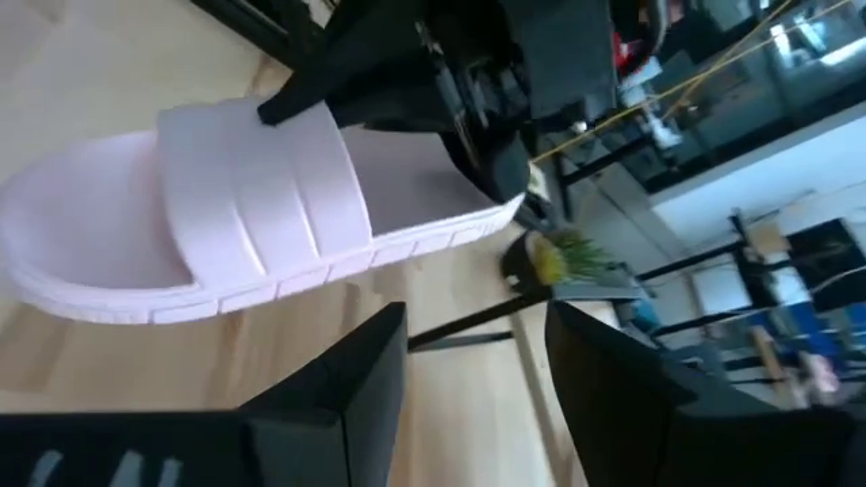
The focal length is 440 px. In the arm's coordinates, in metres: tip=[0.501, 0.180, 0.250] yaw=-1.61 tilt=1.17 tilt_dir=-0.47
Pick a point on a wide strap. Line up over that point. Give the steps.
Wide strap: at (265, 209)
Where the gripper would land: (156, 454)
Offset right in the picture: about -0.034 m (as if seen from straight overhead; perspective puts the point's pixel right of the landing spot)
Offset up in the picture: about 0.065 m
Picture right, in the arm's axes = (cos(yaw), sin(yaw)) = (cos(-1.61), sin(-1.61)) = (-0.039, -0.999)
Picture up, in the arm's axes = (-sin(yaw), cos(yaw)) = (0.999, -0.039)
Move = offset right * picture right + offset up * picture up = -0.034 * (-0.039, -0.999) + 0.065 * (0.999, -0.039) = (0.066, 0.031) m
Goal = tip + move = (0.501, 0.180) + (0.066, 0.031) = (0.567, 0.211) m
Length of the move = sqrt(0.066^2 + 0.031^2) = 0.073 m
Lined up to begin with (within 0.02 m)? 0.073 >= 0.02, so no
